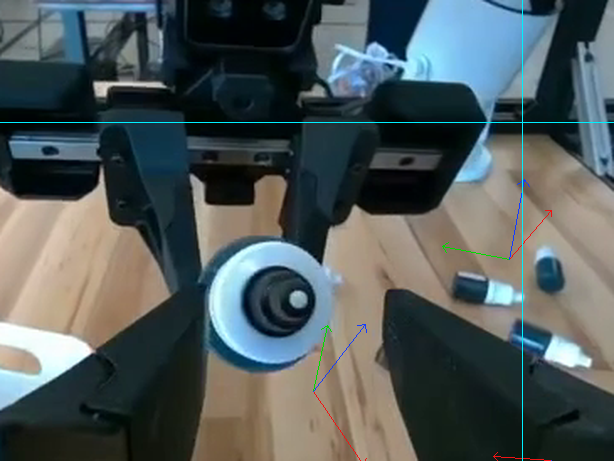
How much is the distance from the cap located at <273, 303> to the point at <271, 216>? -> 37.9 centimeters.
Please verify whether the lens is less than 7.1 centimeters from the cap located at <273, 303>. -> No.
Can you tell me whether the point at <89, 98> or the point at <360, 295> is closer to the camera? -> The point at <89, 98>.
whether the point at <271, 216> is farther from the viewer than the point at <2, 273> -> Yes.
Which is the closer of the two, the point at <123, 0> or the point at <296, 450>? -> The point at <296, 450>.
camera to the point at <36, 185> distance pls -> 21.5 centimeters.
